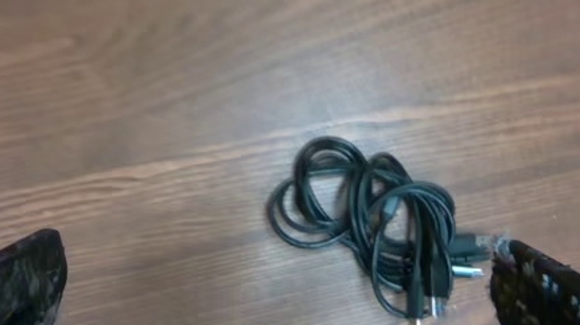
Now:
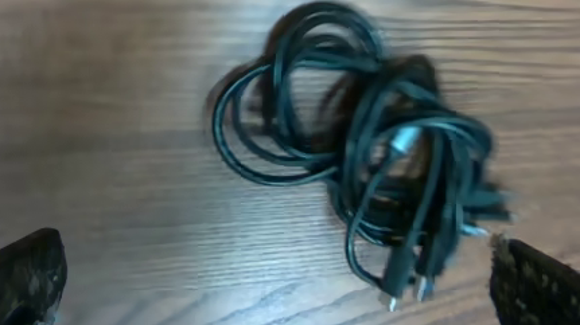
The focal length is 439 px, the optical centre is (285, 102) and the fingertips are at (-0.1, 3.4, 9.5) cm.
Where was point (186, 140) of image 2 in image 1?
[256, 237]
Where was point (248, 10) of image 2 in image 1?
[277, 152]
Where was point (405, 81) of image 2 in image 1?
[377, 168]
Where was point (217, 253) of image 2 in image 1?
[288, 318]
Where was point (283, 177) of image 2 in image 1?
[317, 241]
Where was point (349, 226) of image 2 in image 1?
[372, 276]
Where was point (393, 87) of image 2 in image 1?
[371, 175]
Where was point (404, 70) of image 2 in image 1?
[375, 163]
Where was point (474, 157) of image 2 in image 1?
[443, 210]
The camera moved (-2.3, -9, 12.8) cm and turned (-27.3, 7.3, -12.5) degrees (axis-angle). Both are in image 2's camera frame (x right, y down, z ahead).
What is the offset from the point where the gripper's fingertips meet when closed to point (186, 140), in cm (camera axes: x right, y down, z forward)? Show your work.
In image 1: (256, 237)
Lens distortion: small
With the camera's turn undone = (256, 237) rotated by (27.3, -7.3, 12.5) degrees = (194, 9)
Shift in y = 9 − 140 = -131 px
Pixels from centre = 9 − 102 = -93 px
Depth = (focal length × move down − pixels from centre × move ahead) / shift = (439 × (-9) − (-93) × 12.8) / (-131) = (-3951 − (-1190.4)) / (-131) = -2760.6 / (-131) = 21.1 cm
Right of the camera = (x − centre x) × depth / focal length = (186 − 285) × 21.1 / 439 = -4.8 cm
Down from the camera = (y − centre y) × depth / focal length = (140 − 102) × 21.1 / 439 = 1.8 cm
From the fingertips = (right, down, depth) − fingertips = (-4.8, 1.8, 21.1) − (-0.1, 3.4, 9.5) = (-4.7, -1.6, 11.6) cm
Would the fingertips close on that exact spot? no
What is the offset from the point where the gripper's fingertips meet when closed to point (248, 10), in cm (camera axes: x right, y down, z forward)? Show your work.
In image 1: (277, 152)
Lens distortion: small
With the camera's turn undone = (277, 152) rotated by (27.3, -7.3, 12.5) degrees = (230, -74)
Shift in y = -74 − 10 = -84 px
Pixels from centre = -74 − 102 = -176 px
Depth = (focal length × move down − pixels from centre × move ahead) / shift = (439 × (-9) − (-176) × 12.8) / (-84) = (-3951 − (-2252.8)) / (-84) = -1698.2 / (-84) = 20.2 cm
Right of the camera = (x − centre x) × depth / focal length = (248 − 285) × 20.2 / 439 = -1.7 cm
Down from the camera = (y − centre y) × depth / focal length = (10 − 102) × 20.2 / 439 = -4.2 cm
From the fingertips = (right, down, depth) − fingertips = (-1.7, -4.2, 20.2) − (-0.1, 3.4, 9.5) = (-1.6, -7.6, 10.7) cm
Would the fingertips close on that exact spot? no
